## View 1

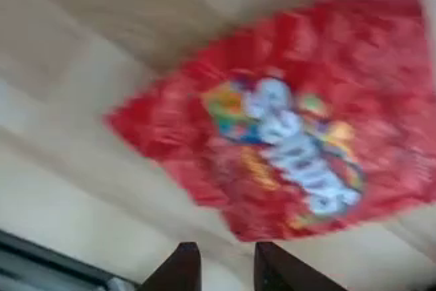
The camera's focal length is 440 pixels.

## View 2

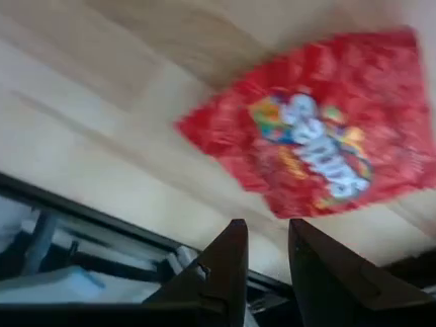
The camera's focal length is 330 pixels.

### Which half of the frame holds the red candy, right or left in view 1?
right

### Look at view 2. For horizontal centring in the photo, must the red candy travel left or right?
left

